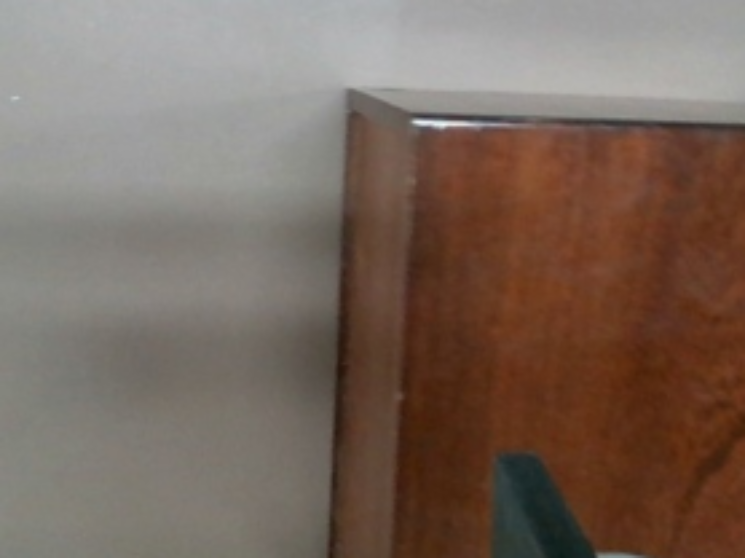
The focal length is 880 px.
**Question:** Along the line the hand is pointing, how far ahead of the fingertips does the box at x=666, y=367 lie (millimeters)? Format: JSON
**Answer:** {"estimate_mm": 189}

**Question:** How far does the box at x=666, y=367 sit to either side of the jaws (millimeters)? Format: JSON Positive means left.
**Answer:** {"left_mm": -164}

